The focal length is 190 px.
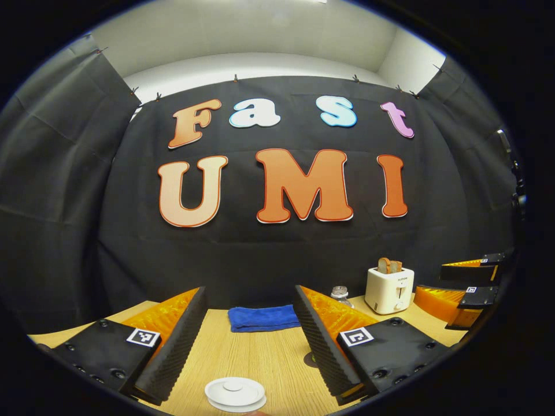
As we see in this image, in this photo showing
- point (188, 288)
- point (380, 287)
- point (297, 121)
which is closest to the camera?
point (380, 287)

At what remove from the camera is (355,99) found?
0.791 metres

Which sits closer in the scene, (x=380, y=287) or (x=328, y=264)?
(x=380, y=287)

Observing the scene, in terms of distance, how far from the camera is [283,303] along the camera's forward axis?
626 mm

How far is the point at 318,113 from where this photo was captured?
2.563 ft

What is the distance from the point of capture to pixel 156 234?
2.114ft

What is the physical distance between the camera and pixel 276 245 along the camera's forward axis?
0.661 metres

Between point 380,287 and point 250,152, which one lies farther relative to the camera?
point 250,152

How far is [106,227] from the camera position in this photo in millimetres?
571

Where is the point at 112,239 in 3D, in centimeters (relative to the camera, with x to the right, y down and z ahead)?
(-73.7, 16.4, 57.7)

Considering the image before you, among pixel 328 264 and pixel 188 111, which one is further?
pixel 188 111

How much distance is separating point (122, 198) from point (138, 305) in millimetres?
567

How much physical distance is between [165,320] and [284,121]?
886 mm

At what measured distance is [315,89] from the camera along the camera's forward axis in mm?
828

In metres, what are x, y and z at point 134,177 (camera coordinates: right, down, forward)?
(-0.678, -0.176, 0.682)

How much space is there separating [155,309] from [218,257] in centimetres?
59.9

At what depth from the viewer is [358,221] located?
66.0cm

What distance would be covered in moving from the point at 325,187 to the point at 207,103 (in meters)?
0.768

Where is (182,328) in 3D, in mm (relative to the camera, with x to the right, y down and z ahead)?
(-49, 77, 71)

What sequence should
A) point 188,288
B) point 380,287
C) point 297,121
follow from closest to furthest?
point 380,287 < point 188,288 < point 297,121

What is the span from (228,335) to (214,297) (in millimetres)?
236

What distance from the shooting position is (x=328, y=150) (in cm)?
71.7

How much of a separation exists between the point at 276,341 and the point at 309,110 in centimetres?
105.7
